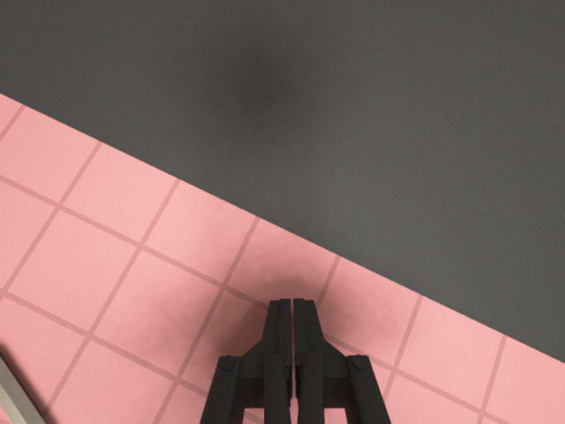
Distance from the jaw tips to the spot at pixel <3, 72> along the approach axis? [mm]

72 millimetres from the fingertips.

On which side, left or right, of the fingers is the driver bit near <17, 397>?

Left, judging by the image.

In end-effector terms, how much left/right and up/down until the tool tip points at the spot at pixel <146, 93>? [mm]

Slide 78 millimetres left and 85 millimetres up.

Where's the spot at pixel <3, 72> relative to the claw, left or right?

That's left.

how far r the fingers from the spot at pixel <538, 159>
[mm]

159 millimetres, roughly.

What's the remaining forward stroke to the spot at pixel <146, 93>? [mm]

Something like 71 millimetres.

